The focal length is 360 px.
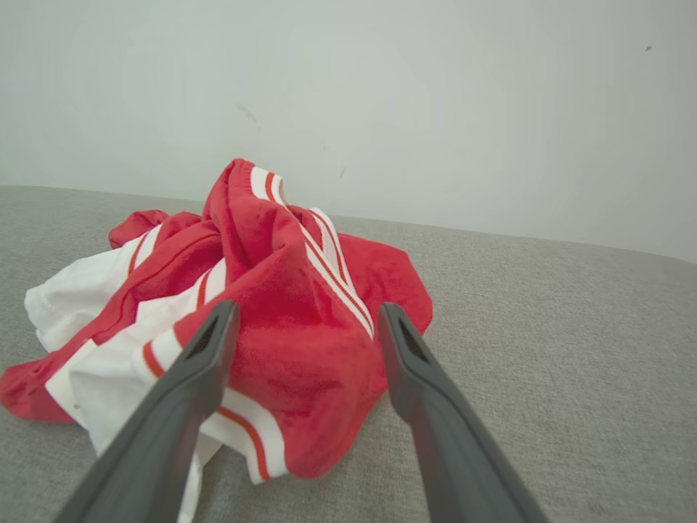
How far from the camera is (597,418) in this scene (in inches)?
7.91

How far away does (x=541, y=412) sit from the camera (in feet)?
0.65

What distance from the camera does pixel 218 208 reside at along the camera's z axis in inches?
6.47

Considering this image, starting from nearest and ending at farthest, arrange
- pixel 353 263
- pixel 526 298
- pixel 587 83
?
pixel 353 263 < pixel 526 298 < pixel 587 83

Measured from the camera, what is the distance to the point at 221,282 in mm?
156

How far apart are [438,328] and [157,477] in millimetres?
207

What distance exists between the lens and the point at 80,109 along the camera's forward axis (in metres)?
0.58

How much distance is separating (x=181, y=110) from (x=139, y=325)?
0.55 meters

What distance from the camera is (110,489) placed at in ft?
0.17

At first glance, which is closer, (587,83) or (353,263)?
(353,263)

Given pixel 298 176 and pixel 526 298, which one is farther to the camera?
pixel 298 176

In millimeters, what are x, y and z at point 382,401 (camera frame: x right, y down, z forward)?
(17, 73, 190)

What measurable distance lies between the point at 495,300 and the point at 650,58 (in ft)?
1.45

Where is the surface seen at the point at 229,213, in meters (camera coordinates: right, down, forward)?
(-0.053, -0.021, 0.157)

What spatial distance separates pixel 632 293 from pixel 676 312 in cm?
3.2

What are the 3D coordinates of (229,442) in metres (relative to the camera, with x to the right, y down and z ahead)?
(-0.041, 0.062, 0.120)

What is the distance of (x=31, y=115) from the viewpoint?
0.60 m

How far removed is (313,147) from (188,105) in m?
0.22

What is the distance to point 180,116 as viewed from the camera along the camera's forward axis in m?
0.57

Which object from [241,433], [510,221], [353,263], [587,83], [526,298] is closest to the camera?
[241,433]

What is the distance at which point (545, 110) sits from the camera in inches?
20.40

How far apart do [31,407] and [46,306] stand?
0.06 m

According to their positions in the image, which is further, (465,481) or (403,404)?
(403,404)
